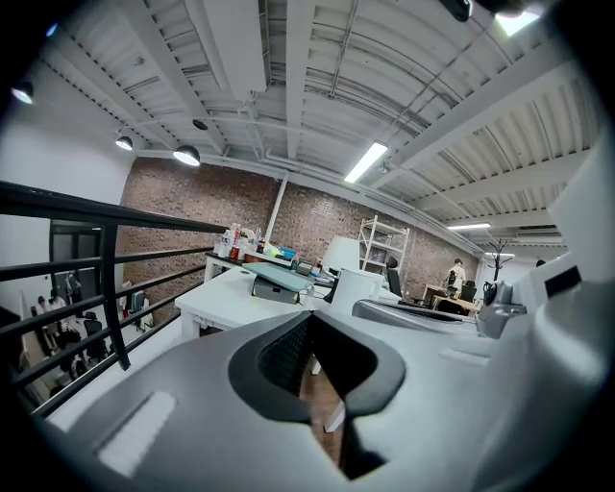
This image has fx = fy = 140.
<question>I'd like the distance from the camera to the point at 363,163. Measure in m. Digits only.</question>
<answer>2.00</answer>
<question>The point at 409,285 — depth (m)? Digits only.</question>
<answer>3.94</answer>
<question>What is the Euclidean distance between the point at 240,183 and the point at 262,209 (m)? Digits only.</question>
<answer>0.91</answer>
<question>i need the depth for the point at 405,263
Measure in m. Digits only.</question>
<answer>3.90</answer>
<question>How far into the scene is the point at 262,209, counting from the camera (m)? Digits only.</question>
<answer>3.33</answer>
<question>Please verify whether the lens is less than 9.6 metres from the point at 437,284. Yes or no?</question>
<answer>Yes.</answer>
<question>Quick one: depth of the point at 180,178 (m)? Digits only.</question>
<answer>3.04</answer>
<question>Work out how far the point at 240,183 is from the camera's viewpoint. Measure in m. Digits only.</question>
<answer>3.26</answer>
